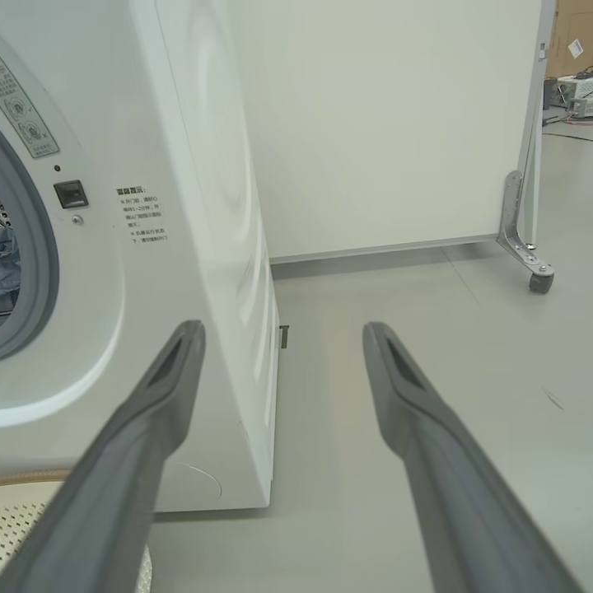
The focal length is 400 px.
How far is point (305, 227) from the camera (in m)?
0.935
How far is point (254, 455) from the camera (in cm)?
46.3
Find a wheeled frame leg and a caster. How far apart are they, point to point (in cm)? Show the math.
Wheeled frame leg: pixel (508, 240), depth ≈ 93.7 cm
Caster: pixel (541, 282), depth ≈ 83.8 cm
Offset in the image plane ≈ 10.5 cm
Depth offset = 93.7 − 83.8 = 9.9 cm
Distance = √(offset in the image plane² + depth offset²) = √(10.5² + 9.9²) = 14.4 cm
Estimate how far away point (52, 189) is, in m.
0.315
